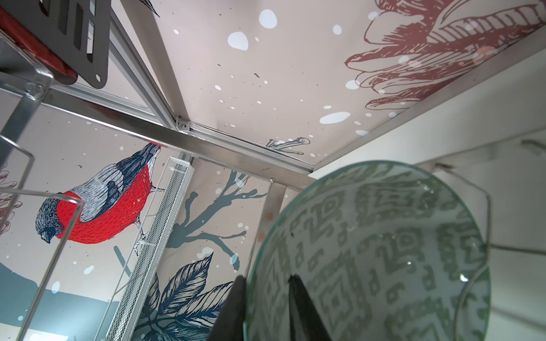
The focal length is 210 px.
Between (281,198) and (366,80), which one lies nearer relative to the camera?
(281,198)

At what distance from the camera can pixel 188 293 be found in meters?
0.55

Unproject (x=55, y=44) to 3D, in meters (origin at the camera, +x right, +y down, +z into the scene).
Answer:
(-0.145, -0.079, 0.132)

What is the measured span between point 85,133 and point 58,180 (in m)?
0.14

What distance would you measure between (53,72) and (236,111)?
1.135ft

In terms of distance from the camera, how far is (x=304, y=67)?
0.981ft

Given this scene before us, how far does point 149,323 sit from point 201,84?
56.5cm

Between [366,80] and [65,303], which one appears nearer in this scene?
[366,80]

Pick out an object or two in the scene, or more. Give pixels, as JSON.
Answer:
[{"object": "grey-green bowl", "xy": [372, 257]}]

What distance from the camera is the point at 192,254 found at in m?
0.57

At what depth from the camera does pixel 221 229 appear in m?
0.59

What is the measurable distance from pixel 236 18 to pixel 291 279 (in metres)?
0.29

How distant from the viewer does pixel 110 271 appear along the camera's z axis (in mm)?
525

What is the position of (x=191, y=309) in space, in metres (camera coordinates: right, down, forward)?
(-0.214, 0.343, 0.542)

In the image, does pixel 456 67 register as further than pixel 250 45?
No

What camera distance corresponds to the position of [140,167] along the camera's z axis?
580mm

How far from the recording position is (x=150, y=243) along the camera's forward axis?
51.1 centimetres

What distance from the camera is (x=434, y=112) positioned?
0.22m
